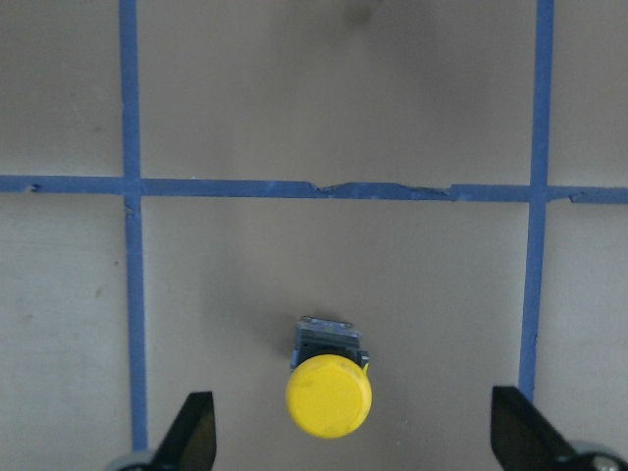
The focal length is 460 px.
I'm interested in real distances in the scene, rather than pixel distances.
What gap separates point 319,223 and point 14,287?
187mm

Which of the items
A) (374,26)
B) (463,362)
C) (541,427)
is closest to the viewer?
(541,427)

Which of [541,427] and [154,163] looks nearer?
[541,427]

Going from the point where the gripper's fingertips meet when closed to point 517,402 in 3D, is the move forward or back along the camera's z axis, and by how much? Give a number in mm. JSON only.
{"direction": "back", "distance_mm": 29}

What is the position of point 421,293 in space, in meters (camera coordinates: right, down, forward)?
(0.063, 0.035, 0.273)

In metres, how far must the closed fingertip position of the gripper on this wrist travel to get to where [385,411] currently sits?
0.135

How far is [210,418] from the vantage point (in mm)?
141

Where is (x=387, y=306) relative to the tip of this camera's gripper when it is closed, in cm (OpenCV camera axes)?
(3.1, -1.5, 11.4)

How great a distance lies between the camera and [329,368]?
0.204 metres

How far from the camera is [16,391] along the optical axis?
0.280m

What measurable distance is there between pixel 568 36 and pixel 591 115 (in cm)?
4.6

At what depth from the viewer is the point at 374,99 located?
0.262 metres

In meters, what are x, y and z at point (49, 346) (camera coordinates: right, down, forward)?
(-0.162, 0.068, 0.276)

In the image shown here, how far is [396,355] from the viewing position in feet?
0.910

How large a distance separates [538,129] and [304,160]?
0.136 meters

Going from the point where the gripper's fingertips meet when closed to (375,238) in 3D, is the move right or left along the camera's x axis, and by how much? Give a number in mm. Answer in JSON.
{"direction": "right", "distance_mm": 23}

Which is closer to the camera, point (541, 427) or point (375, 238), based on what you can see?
point (541, 427)

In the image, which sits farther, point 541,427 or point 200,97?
point 200,97

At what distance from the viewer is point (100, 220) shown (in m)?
0.268

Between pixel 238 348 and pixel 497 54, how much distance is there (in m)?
0.228

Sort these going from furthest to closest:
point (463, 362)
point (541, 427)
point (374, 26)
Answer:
point (463, 362), point (374, 26), point (541, 427)

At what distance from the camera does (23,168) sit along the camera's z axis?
265 mm

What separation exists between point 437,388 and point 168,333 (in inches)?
6.57

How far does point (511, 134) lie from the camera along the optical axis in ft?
0.866

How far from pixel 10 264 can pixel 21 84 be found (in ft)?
0.345

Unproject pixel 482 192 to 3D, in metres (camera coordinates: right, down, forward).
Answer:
(0.097, -0.025, 0.267)

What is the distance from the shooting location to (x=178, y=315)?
0.274m
